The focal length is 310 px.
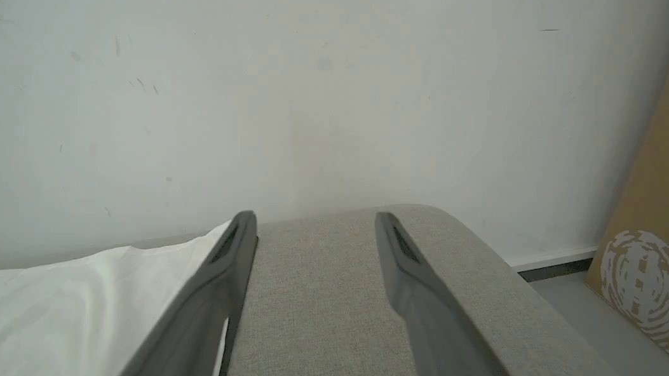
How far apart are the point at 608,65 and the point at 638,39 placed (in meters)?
0.066

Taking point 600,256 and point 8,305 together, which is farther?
point 600,256

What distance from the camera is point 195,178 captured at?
52.6 centimetres

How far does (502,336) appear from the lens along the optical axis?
10.76 inches

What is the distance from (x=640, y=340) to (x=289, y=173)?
768 mm

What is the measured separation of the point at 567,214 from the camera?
0.726m

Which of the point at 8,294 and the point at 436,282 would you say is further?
the point at 8,294

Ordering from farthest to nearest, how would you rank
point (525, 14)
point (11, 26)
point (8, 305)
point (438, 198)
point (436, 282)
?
point (438, 198) → point (525, 14) → point (11, 26) → point (8, 305) → point (436, 282)

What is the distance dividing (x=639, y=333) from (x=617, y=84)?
1.638 feet

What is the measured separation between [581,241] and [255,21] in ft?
2.862

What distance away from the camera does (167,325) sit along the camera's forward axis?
6.4cm

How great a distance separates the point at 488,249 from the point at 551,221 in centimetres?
43.8

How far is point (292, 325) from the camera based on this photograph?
0.281 m

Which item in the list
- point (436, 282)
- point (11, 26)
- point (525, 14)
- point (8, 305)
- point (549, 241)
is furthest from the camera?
point (549, 241)

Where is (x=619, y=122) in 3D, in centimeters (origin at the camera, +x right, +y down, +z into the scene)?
(56.8, -13.1, 63.1)

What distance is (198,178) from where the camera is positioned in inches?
20.74

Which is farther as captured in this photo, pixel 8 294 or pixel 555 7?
pixel 555 7

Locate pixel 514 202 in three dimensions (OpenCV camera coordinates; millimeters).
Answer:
(377, 30, 675)

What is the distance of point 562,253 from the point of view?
0.781 meters

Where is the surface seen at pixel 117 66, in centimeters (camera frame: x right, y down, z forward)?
(-31.4, -17.6, 42.6)

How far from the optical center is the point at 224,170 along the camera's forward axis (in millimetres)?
528

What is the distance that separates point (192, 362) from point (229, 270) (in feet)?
0.077

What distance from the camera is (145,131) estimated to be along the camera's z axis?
1.556 ft
